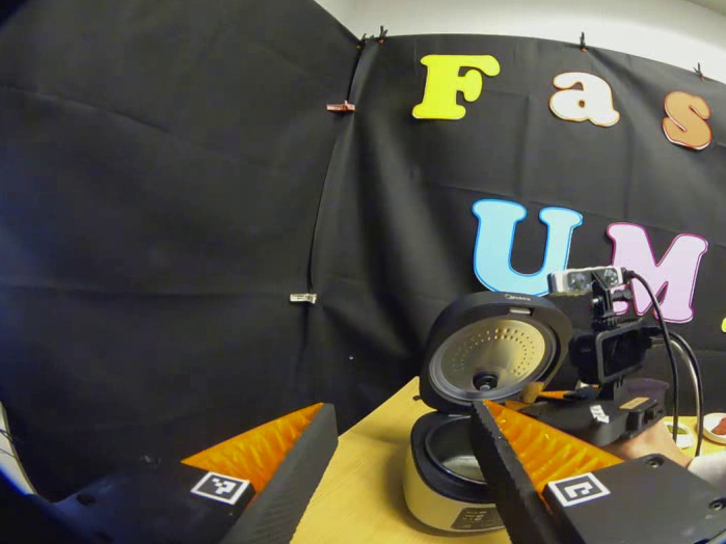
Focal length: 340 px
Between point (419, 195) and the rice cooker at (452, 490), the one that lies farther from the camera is point (419, 195).
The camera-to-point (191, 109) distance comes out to 61.0 cm.
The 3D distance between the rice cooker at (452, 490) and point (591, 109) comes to 117.1 cm.
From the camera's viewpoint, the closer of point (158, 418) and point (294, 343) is point (158, 418).
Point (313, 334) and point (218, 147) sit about 74.4 cm from each other.
